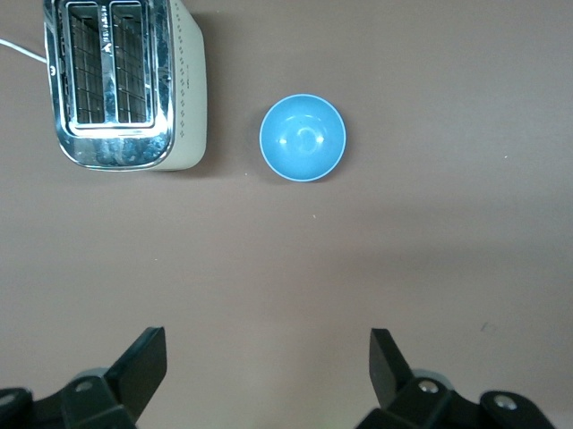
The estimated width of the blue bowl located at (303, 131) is one hundred thirty-seven millimetres.
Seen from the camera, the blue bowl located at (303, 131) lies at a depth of five hundred seventy-eight millimetres.
